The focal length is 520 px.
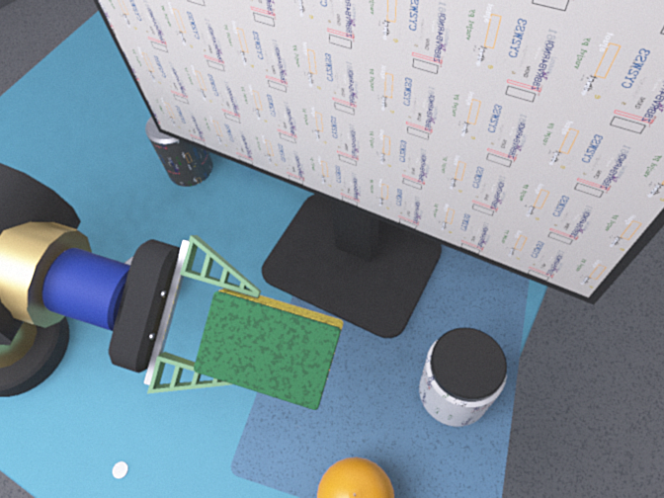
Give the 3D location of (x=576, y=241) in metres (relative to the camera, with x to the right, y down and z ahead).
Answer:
(0.220, -0.007, 0.476)

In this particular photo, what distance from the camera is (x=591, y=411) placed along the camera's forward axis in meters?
1.41

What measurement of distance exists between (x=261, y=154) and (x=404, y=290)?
0.26 metres

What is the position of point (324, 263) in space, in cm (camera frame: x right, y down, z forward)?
(-1.0, 2.0, 73.8)

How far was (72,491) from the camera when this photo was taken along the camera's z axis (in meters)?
0.61

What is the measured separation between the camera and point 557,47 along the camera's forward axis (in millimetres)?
337

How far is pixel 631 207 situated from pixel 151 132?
61.5 centimetres

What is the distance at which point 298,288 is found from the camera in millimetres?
721

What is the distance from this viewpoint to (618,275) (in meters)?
0.49

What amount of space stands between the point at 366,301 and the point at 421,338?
8.6 centimetres

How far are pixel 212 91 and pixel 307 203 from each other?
0.27 metres

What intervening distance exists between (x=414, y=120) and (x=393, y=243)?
31.4 centimetres

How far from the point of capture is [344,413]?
0.64m

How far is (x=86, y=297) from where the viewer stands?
38.5 centimetres

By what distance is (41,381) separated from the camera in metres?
0.68

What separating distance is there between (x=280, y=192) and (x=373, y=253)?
0.19 meters

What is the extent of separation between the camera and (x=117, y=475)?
619 mm

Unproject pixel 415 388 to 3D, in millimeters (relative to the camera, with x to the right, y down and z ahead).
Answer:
(104, 173, 651)
